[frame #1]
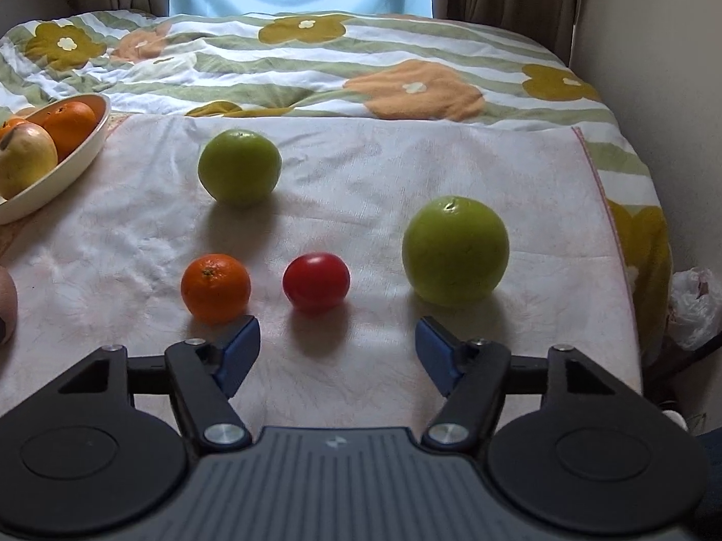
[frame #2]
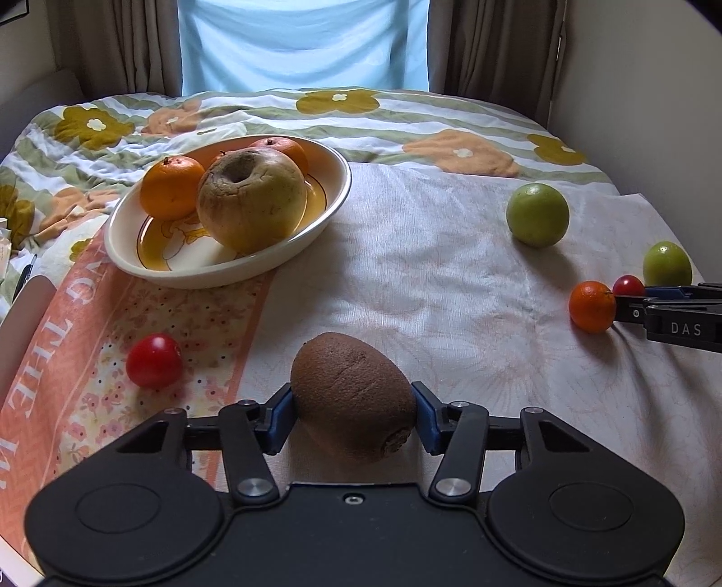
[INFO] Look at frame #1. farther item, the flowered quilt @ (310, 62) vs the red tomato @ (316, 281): The flowered quilt
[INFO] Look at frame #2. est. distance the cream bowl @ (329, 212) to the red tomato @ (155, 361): 5 in
